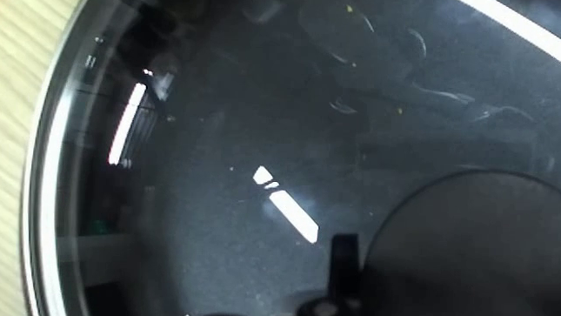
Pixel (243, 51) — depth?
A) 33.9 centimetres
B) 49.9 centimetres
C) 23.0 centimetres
C) 23.0 centimetres
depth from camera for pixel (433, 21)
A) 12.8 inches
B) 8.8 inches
B) 8.8 inches
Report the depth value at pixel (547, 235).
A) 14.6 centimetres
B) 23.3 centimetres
A) 14.6 centimetres
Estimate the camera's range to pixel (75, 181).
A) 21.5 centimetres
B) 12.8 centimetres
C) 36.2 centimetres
A) 21.5 centimetres
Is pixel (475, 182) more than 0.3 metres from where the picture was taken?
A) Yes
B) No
B) No
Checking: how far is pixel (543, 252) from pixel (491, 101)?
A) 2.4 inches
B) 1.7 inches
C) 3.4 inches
C) 3.4 inches
